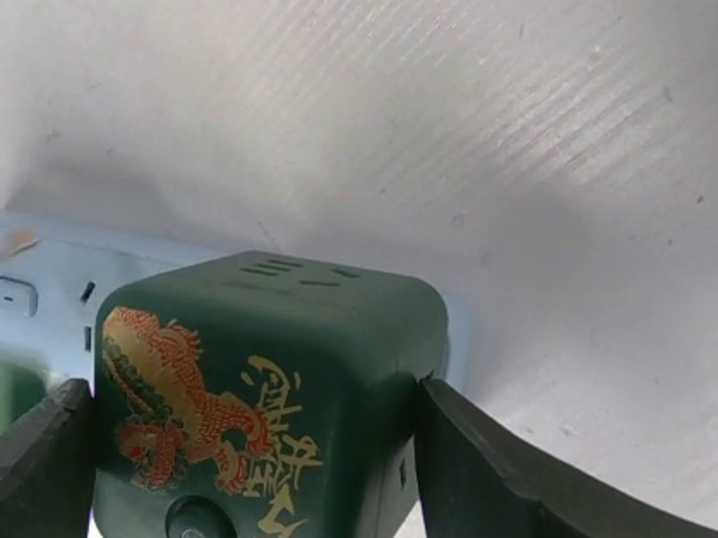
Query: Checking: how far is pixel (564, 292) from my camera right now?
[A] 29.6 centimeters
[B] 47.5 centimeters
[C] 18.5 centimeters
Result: C
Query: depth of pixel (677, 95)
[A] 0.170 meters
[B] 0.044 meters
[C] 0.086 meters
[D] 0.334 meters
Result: A
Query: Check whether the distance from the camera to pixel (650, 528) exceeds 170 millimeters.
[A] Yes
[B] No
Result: B
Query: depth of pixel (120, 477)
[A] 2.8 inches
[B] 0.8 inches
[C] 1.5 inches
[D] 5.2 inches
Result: D
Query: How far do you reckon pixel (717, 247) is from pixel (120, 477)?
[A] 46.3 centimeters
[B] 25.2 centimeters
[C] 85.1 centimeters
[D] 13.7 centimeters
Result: D
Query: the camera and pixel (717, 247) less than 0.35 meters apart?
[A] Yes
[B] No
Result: A
